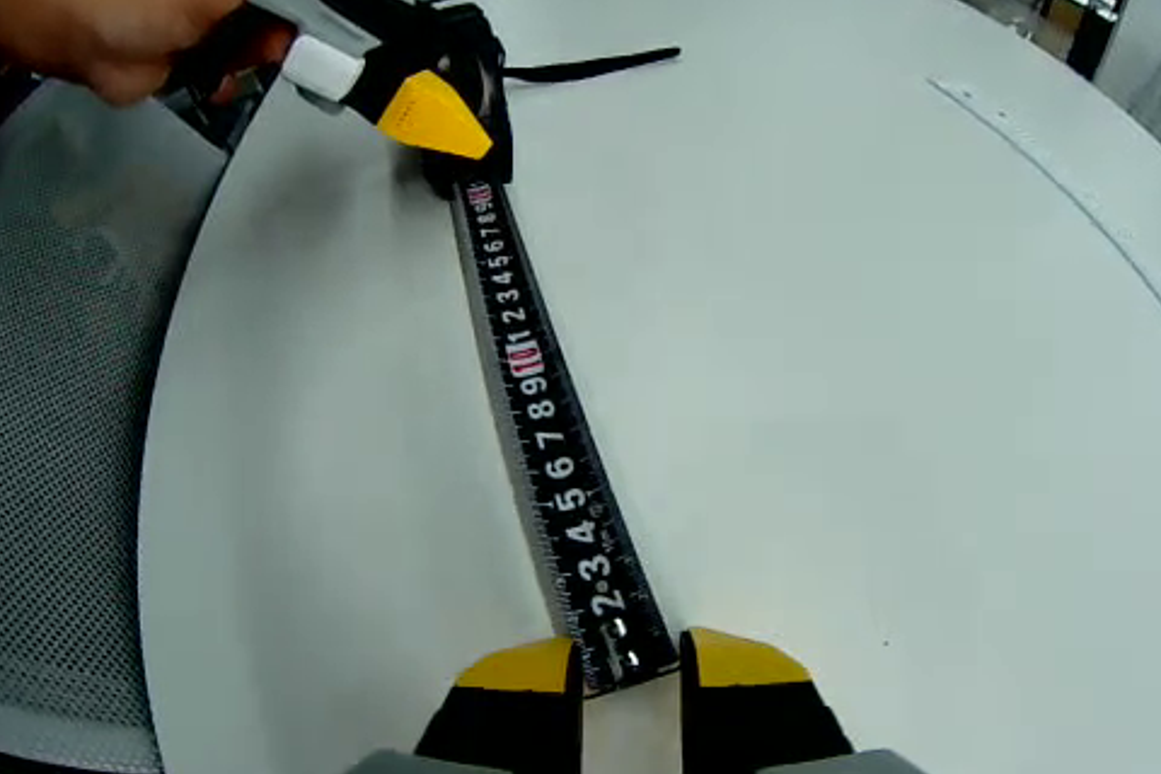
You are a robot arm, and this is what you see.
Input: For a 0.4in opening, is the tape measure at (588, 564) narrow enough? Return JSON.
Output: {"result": false}
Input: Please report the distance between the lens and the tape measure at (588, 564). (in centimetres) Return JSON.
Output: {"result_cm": 12.1}
